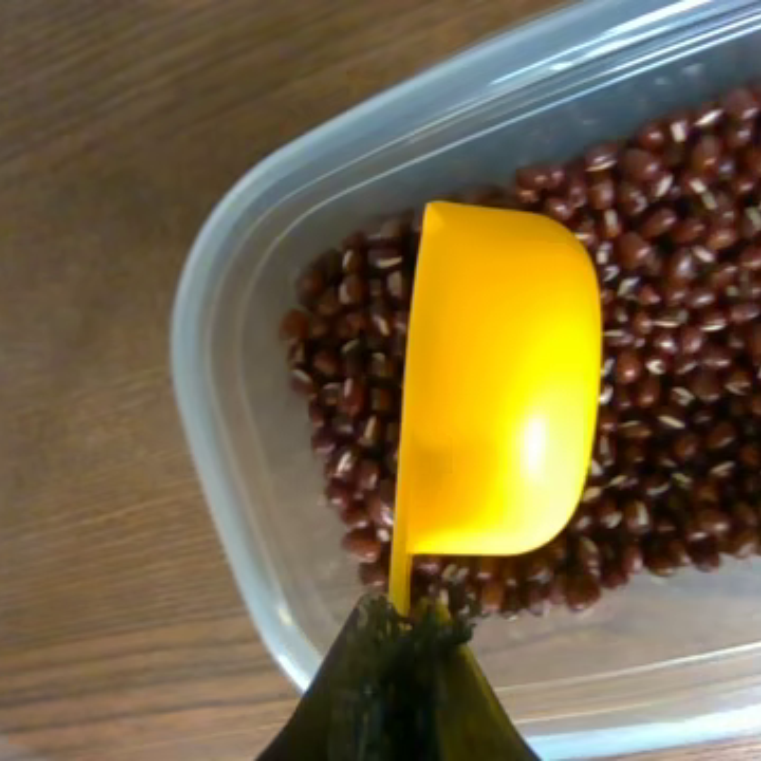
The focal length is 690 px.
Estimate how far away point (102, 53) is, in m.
0.199
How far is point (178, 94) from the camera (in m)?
0.196
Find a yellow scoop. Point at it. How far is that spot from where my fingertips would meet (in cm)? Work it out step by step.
Where the fingertips would meet: pixel (407, 631), depth: about 9.5 cm
Yellow scoop: pixel (506, 307), depth: about 10.5 cm
Forward = object depth - fingertip depth = 10.5 - 9.5 = 1.0 cm
Right of the fingertips: about 1.5 cm
Down from the fingertips: about -4.6 cm
Distance = sqrt(forward^2 + right^2 + down^2) = sqrt(1.0^2 + 1.5^2 + (-4.6)^2) = 4.9 cm
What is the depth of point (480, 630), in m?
0.195
